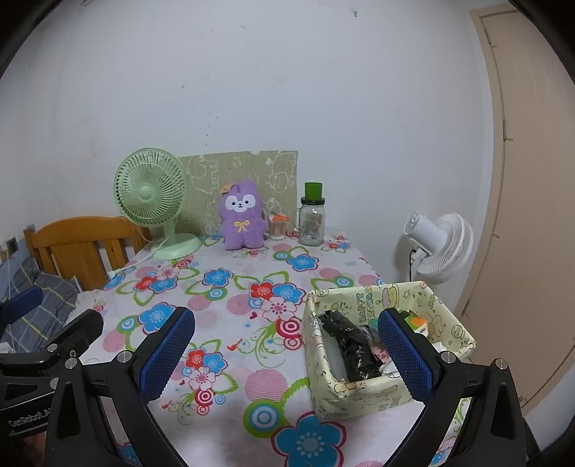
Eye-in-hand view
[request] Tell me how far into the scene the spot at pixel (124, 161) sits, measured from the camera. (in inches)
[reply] 16.5in.
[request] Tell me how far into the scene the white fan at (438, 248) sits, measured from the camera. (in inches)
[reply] 26.3in.
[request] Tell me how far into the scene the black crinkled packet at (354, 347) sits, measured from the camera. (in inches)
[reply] 8.6in.
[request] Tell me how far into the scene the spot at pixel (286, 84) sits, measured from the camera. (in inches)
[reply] 23.0in.
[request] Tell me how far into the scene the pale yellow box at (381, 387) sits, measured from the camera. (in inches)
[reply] 6.2in.
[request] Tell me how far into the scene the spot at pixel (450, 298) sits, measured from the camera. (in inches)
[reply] 41.0in.
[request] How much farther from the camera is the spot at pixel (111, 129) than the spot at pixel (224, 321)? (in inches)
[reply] 6.8in.
